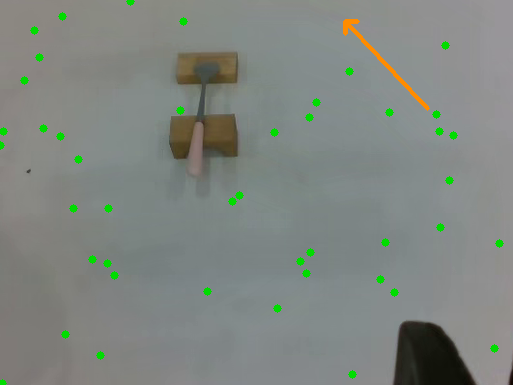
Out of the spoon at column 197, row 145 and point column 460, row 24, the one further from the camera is point column 460, row 24.
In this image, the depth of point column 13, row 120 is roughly 0.575 metres.
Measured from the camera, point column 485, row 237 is 0.492 metres away.
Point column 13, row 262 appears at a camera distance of 0.504 metres.
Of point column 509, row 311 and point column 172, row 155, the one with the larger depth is point column 172, row 155.
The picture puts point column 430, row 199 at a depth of 0.511 metres.
